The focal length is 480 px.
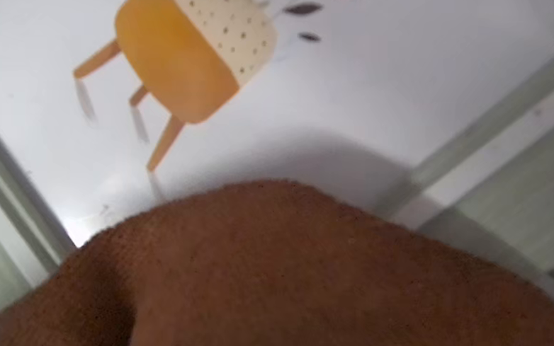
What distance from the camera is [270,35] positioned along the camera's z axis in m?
0.108

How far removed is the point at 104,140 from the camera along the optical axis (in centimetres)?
11.2

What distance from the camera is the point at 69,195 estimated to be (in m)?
0.114

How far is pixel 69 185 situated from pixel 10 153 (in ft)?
0.061

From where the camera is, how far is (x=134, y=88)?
0.364 ft

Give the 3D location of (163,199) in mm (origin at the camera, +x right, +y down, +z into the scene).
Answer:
(-28, 6, 111)

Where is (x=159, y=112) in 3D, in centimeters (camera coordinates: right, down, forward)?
(-2.8, -1.3, 11.0)

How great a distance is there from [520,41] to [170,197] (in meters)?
0.077

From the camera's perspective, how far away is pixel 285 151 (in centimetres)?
10.8

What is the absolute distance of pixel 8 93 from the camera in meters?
0.115

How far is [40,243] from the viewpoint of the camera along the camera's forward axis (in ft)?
0.378

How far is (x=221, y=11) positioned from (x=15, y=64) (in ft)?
0.177

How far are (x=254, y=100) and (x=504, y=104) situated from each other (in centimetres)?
4.9

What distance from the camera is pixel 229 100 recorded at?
0.109m

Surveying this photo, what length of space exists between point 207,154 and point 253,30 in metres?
0.027

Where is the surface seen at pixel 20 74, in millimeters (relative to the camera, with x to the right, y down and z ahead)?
(-65, -23, 114)

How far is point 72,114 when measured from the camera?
0.370ft

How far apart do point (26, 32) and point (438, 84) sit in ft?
0.314
